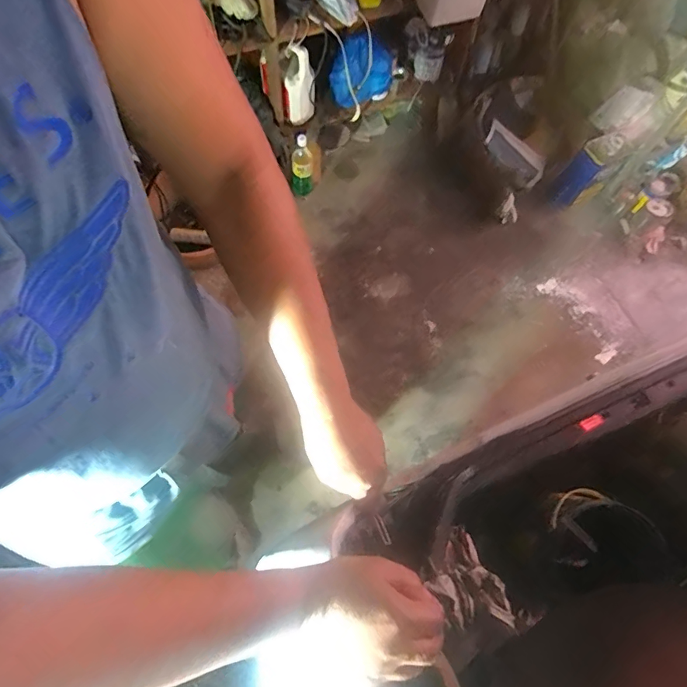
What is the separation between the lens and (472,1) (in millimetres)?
1423

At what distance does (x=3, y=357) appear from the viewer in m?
0.225

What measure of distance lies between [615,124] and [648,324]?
34.15 inches

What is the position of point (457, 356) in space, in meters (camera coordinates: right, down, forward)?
(0.403, 0.045, 1.550)

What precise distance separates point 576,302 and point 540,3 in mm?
1199

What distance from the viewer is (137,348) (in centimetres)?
31.1

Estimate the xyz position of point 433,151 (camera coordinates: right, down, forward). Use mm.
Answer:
(412, -881, 2006)

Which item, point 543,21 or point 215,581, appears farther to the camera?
point 543,21

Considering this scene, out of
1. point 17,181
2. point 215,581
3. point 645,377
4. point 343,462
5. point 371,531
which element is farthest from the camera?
point 645,377

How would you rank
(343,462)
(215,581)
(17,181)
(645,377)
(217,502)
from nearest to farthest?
(17,181) → (215,581) → (343,462) → (645,377) → (217,502)

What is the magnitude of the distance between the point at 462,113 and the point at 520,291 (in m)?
0.852

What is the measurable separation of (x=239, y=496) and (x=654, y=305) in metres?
1.611

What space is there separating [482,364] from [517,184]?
786mm

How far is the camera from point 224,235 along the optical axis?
1.279 ft

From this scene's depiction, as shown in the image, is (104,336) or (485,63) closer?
(104,336)

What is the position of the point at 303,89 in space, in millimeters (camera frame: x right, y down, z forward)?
(-142, -903, 1554)

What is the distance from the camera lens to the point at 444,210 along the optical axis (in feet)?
6.457

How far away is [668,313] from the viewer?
1605 millimetres

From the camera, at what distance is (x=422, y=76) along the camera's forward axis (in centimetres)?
175.7

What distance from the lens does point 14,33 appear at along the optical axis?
0.187m

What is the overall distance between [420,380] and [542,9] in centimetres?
161.1

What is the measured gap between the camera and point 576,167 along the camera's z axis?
6.015ft
